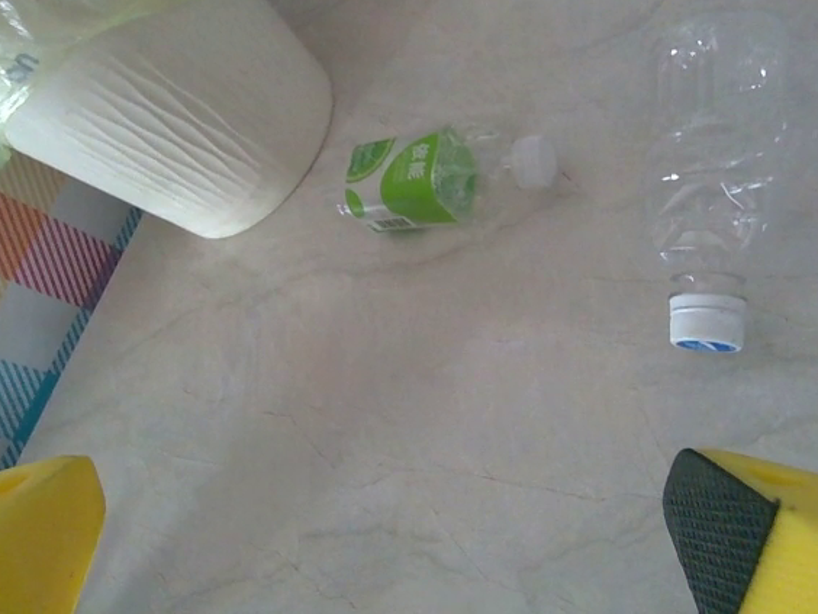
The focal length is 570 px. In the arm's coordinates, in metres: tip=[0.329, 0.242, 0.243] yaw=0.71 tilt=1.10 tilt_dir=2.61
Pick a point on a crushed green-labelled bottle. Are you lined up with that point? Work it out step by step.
Crushed green-labelled bottle: pixel (411, 182)
Spot straight below the gripper: (658, 561)
Error right in the picture ≈ -0.087 m
Error up in the picture ≈ 0.221 m
Picture right, in the arm's axes = (cos(yaw), sin(yaw)) = (cos(0.71), sin(0.71)) = (0.758, 0.652)
Picture up, in the arm's axes = (-sin(yaw), cos(yaw)) = (-0.652, 0.758)
Move = error right × picture right + error up × picture up = -0.087 × (0.758, 0.652) + 0.221 × (-0.652, 0.758) = (-0.210, 0.111) m
New position = tip + move = (0.329, 0.242) + (-0.210, 0.111) = (0.119, 0.353) m
Distance to move = √((-0.210)² + 0.111²) = 0.238 m
Lined up (within 0.02 m)? 0.238 ≥ 0.02, so no
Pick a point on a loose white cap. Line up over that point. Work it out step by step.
Loose white cap: pixel (534, 161)
Spot straight below the gripper: (658, 561)
Error right in the picture ≈ -0.010 m
Error up in the picture ≈ 0.209 m
Picture right, in the arm's axes = (cos(yaw), sin(yaw)) = (cos(0.71), sin(0.71)) = (0.758, 0.652)
Picture up, in the arm's axes = (-sin(yaw), cos(yaw)) = (-0.652, 0.758)
Move = error right × picture right + error up × picture up = -0.010 × (0.758, 0.652) + 0.209 × (-0.652, 0.758) = (-0.144, 0.152) m
New position = tip + move = (0.329, 0.242) + (-0.144, 0.152) = (0.185, 0.394) m
Distance to move = √((-0.144)² + 0.152²) = 0.209 m
Lined up to begin with (within 0.02 m)? 0.209 ≥ 0.02, so no
